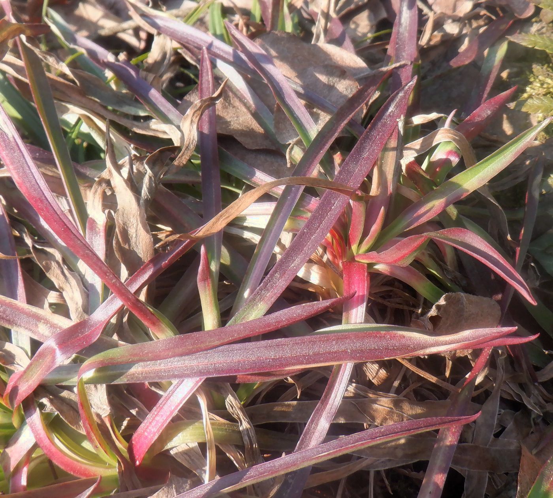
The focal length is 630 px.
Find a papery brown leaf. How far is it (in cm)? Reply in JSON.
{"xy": [251, 199], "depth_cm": 16.9}
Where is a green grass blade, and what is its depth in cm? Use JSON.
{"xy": [54, 133], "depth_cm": 19.4}
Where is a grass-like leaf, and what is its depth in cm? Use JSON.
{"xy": [329, 207], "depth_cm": 17.7}
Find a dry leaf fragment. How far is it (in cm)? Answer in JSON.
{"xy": [128, 215], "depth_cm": 18.1}
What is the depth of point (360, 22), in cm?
26.0
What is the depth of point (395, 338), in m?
0.160
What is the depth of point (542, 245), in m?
0.213
